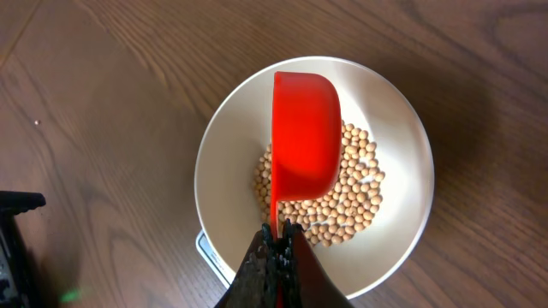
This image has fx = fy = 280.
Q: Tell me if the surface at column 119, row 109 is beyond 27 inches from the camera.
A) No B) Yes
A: A)
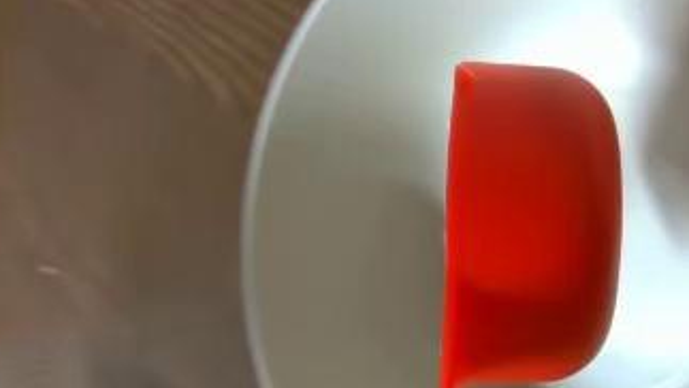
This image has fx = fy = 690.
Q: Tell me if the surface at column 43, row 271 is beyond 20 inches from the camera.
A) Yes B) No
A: A)
